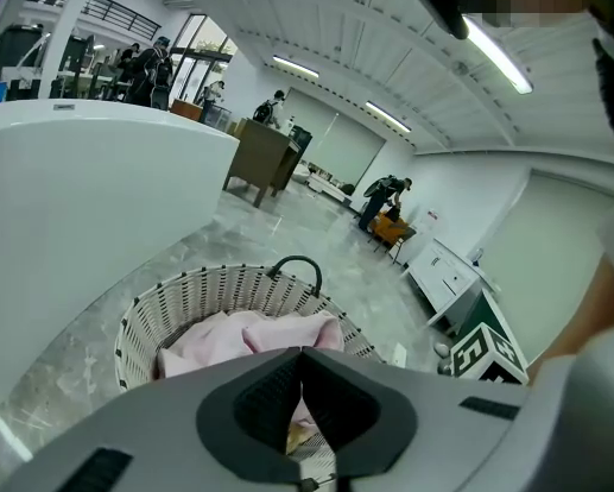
What's the camera depth reading for pixel (221, 229)?
a. 180 cm
b. 114 cm
c. 71 cm
d. 286 cm
-> b
How far off is the wooden desk at (266, 152) from whoever took this picture?
a. 156 cm
b. 101 cm
-> a
Measure the wooden desk at (266, 152) to pixel (179, 114), straight line.
a. 314 cm
b. 72 cm
c. 151 cm
-> a
Say the depth of pixel (179, 114).
a. 447 cm
b. 278 cm
-> b
What's farther from the viewpoint: pixel (329, 321) or pixel (289, 139)?
a. pixel (289, 139)
b. pixel (329, 321)
-> a
how far pixel (456, 219) from pixel (221, 229)
a. 2743 cm
b. 689 cm
c. 346 cm
d. 1375 cm
-> c
How far does pixel (411, 231) sit from pixel (329, 321)?
a. 315 cm
b. 479 cm
-> a
